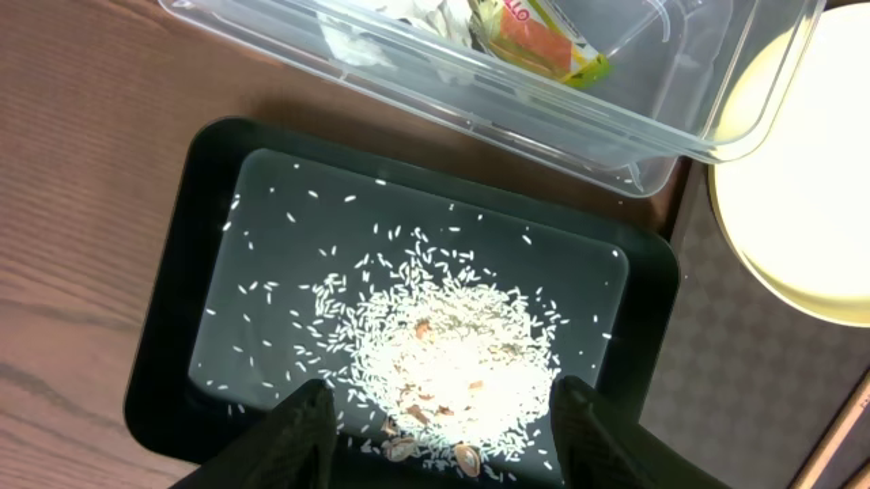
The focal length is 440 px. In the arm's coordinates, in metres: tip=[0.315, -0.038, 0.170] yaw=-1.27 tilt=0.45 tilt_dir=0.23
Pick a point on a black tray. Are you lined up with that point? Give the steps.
Black tray: pixel (608, 262)
Where the gripper would land: (427, 298)
Error right in the picture: about 0.112 m
Error up in the picture: about 0.022 m
Picture right, in the arm's axes = (cos(yaw), sin(yaw)) = (cos(-1.27), sin(-1.27)) = (0.296, -0.955)
Picture up, in the arm's axes = (-sin(yaw), cos(yaw)) = (0.955, 0.296)
Move = error right * picture right + error up * picture up = 0.112 * (0.296, -0.955) + 0.022 * (0.955, 0.296) = (0.054, -0.100) m
Goal = tip + move = (0.315, -0.038) + (0.054, -0.100) = (0.369, -0.138) m
Length of the move = sqrt(0.054^2 + (-0.100)^2) = 0.114 m
Lined up (within 0.02 m)? 0.114 >= 0.02, so no
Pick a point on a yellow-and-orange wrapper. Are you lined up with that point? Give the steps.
Yellow-and-orange wrapper: pixel (526, 34)
Where the gripper would land: (427, 298)
Error right in the picture: about 0.056 m
Error up in the picture: about 0.153 m
Picture right, in the arm's axes = (cos(yaw), sin(yaw)) = (cos(-1.27), sin(-1.27)) = (0.296, -0.955)
Picture up, in the arm's axes = (-sin(yaw), cos(yaw)) = (0.955, 0.296)
Move = error right * picture right + error up * picture up = 0.056 * (0.296, -0.955) + 0.153 * (0.955, 0.296) = (0.163, -0.008) m
Goal = tip + move = (0.315, -0.038) + (0.163, -0.008) = (0.478, -0.046) m
Length of the move = sqrt(0.163^2 + (-0.008)^2) = 0.163 m
Lined up (within 0.02 m)? 0.163 >= 0.02, so no
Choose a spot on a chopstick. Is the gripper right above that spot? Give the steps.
Chopstick: pixel (825, 447)
Where the gripper would land: (427, 298)
Error right in the picture: about 0.250 m
Error up in the picture: about -0.093 m
Picture right, in the arm's axes = (cos(yaw), sin(yaw)) = (cos(-1.27), sin(-1.27)) = (0.296, -0.955)
Picture up, in the arm's axes = (-sin(yaw), cos(yaw)) = (0.955, 0.296)
Move = error right * picture right + error up * picture up = 0.250 * (0.296, -0.955) + (-0.093) * (0.955, 0.296) = (-0.015, -0.266) m
Goal = tip + move = (0.315, -0.038) + (-0.015, -0.266) = (0.300, -0.304) m
Length of the move = sqrt((-0.015)^2 + (-0.266)^2) = 0.266 m
Lined up (within 0.02 m)? 0.266 >= 0.02, so no
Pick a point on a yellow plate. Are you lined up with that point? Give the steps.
Yellow plate: pixel (790, 194)
Where the gripper would land: (427, 298)
Error right in the picture: about 0.224 m
Error up in the picture: about 0.064 m
Picture right, in the arm's axes = (cos(yaw), sin(yaw)) = (cos(-1.27), sin(-1.27)) = (0.296, -0.955)
Picture up, in the arm's axes = (-sin(yaw), cos(yaw)) = (0.955, 0.296)
Move = error right * picture right + error up * picture up = 0.224 * (0.296, -0.955) + 0.064 * (0.955, 0.296) = (0.127, -0.195) m
Goal = tip + move = (0.315, -0.038) + (0.127, -0.195) = (0.442, -0.233) m
Length of the move = sqrt(0.127^2 + (-0.195)^2) = 0.233 m
Lined up (within 0.02 m)? 0.233 >= 0.02, so no
